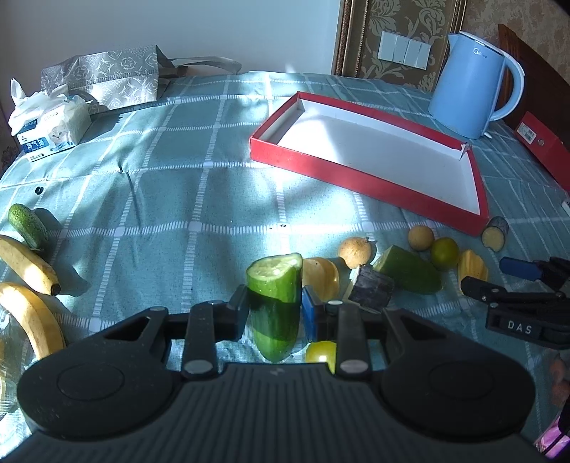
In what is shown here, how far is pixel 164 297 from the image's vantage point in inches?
8.12

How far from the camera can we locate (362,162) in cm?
34.2

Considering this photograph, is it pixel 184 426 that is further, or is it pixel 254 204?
pixel 254 204

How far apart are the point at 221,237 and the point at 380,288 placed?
152 millimetres

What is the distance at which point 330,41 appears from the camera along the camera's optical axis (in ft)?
1.949

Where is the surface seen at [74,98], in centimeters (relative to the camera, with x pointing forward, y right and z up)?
(33.7, -36.9, 23.2)

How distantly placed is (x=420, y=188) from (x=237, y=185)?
0.238 meters

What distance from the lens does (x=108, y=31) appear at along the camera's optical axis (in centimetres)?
49.5

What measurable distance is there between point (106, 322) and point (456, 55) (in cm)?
72.3

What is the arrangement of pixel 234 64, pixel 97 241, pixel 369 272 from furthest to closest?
pixel 234 64 → pixel 97 241 → pixel 369 272

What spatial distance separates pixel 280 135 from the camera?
14.50 inches

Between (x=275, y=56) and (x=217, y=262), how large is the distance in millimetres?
647

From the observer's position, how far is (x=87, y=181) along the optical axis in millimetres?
298

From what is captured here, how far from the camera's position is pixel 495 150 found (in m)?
0.448

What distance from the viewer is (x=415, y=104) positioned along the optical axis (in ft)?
1.709

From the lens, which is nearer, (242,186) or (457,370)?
(457,370)

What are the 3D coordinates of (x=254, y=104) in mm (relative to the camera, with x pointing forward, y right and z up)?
(441, -39, 217)

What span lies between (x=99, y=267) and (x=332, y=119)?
15.81 inches

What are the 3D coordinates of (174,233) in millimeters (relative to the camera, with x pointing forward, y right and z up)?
(247, -100, -7)

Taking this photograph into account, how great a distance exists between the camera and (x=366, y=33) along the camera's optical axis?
21.69 inches

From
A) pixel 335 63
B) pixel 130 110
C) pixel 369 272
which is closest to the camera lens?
pixel 369 272

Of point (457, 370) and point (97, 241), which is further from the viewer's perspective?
point (97, 241)

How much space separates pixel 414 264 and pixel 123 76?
1.862 feet
